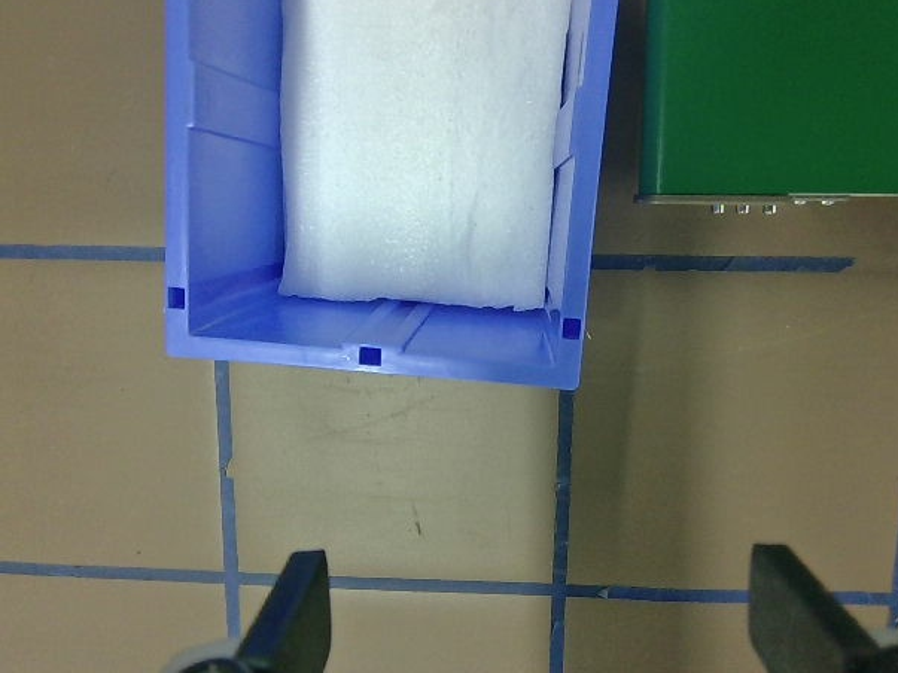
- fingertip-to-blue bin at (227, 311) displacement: left: 15 cm; up: 4 cm; forward: 21 cm
